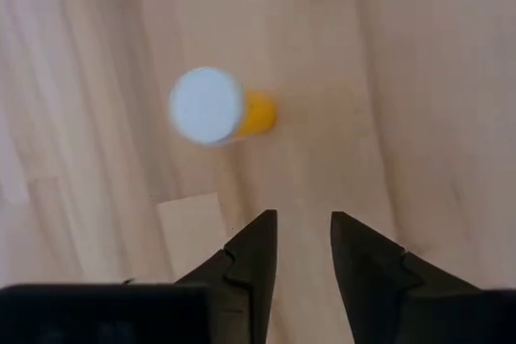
The white cap at (207, 100) has a width of 3cm.
The photo places the white cap at (207, 100) at a depth of 11cm.
